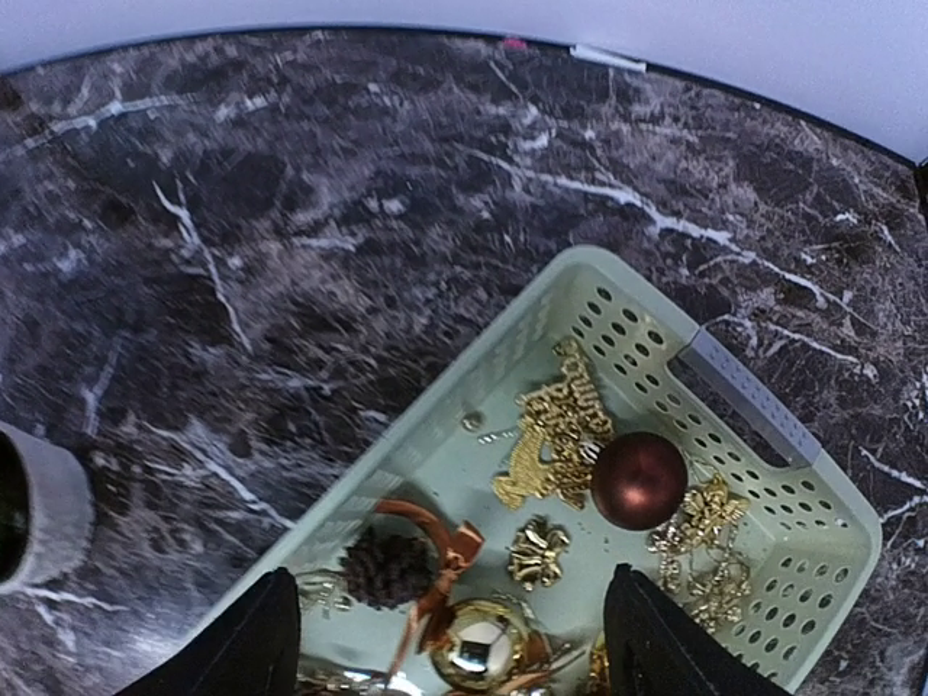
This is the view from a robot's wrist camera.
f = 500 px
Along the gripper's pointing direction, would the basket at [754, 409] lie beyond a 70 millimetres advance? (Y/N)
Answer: Y
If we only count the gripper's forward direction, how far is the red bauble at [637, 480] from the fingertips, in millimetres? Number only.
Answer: 104
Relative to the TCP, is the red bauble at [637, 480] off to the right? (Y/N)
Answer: Y
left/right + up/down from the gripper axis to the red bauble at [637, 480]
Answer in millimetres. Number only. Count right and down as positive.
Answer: (85, 58)
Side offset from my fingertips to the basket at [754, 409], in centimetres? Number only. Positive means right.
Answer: 12.7
